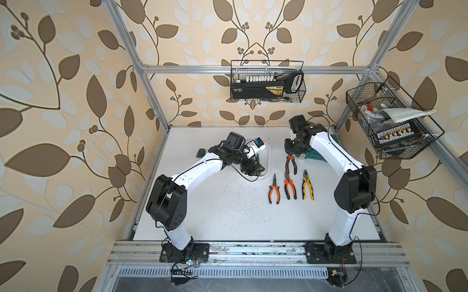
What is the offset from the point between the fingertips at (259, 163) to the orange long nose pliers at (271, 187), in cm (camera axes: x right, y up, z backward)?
7.5, -13.5, -9.8
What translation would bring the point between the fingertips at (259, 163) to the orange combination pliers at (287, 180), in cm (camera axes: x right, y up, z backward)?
16.4, -10.5, -12.2
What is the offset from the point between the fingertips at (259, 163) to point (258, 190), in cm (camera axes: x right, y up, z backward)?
0.3, -15.4, -10.4
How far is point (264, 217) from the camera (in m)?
0.857
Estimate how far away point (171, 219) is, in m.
0.458
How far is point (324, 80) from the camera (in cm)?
99.2
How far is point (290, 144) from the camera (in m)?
0.822
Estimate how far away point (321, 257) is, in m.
0.738
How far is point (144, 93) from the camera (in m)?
1.023
